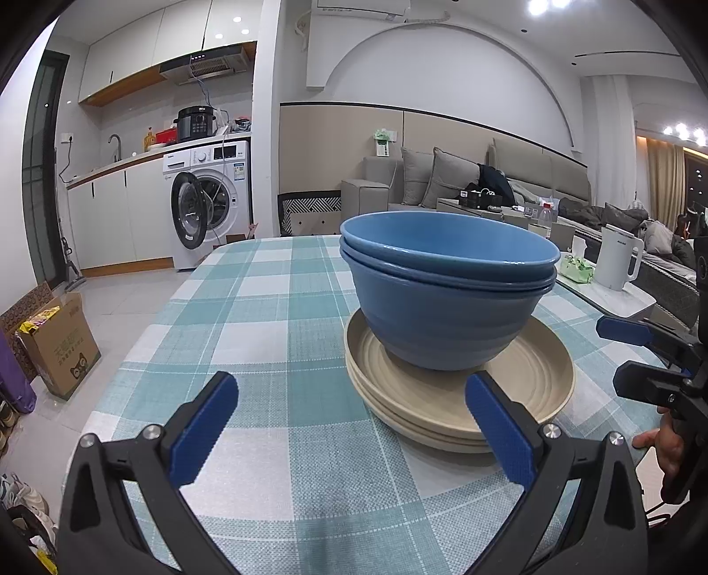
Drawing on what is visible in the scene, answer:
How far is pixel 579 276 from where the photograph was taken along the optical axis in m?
0.675

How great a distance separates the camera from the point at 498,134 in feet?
6.807

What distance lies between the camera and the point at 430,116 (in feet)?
6.440

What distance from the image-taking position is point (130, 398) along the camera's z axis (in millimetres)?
169

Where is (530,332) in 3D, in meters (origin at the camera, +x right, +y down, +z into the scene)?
(0.182, 0.039, 0.231)

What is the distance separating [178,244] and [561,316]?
2002 mm

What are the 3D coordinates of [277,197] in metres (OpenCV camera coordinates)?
(-0.582, -0.751, 1.974)

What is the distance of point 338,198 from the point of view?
2184mm

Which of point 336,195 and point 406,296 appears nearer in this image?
point 406,296

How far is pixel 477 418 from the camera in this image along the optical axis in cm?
9.5

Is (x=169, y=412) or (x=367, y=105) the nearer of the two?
(x=169, y=412)

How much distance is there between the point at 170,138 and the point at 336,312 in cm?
229.4

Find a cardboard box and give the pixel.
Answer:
[57, 345]

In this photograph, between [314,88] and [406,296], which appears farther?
[314,88]

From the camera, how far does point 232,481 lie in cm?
12.8

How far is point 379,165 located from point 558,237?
57.16 inches

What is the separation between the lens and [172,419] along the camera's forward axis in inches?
2.73

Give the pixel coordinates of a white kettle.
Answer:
(617, 259)

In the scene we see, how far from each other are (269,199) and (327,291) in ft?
4.823
